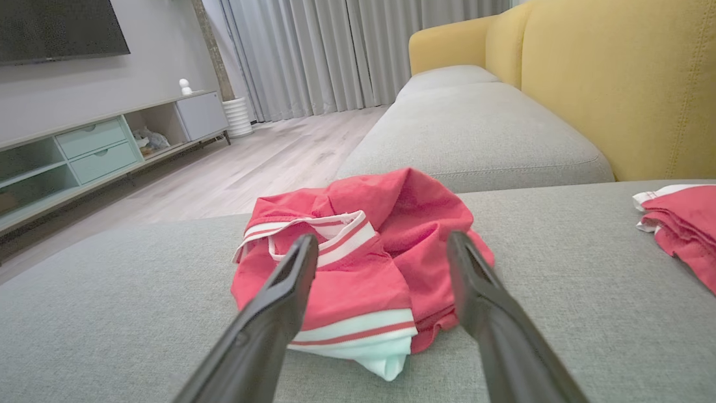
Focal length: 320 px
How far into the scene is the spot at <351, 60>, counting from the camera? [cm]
358.4
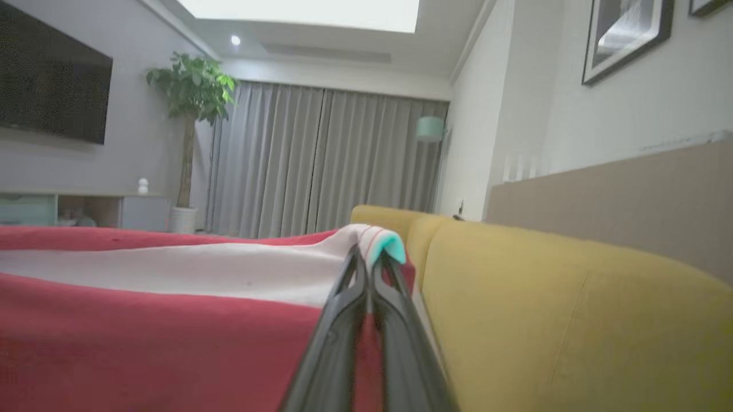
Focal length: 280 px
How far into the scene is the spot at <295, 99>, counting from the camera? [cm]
358.7
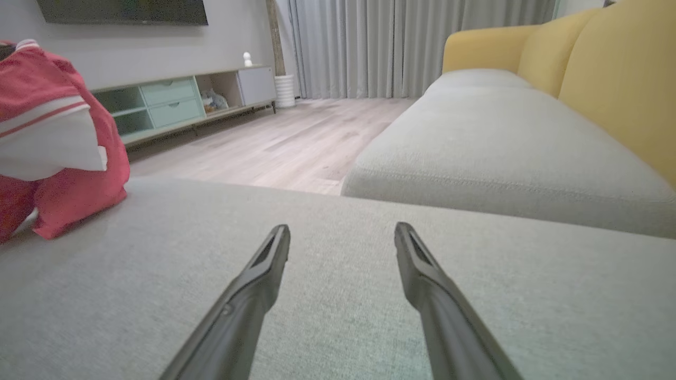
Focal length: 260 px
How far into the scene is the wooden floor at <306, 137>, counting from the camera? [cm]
198.7
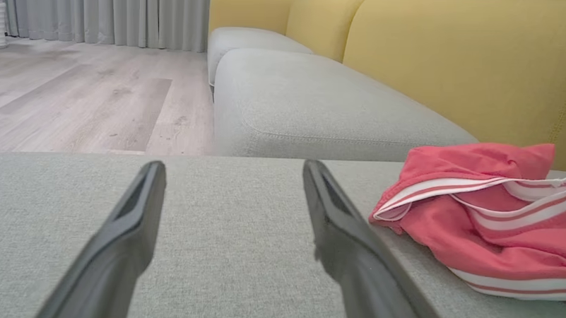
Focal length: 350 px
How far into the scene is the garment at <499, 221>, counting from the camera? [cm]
29.2
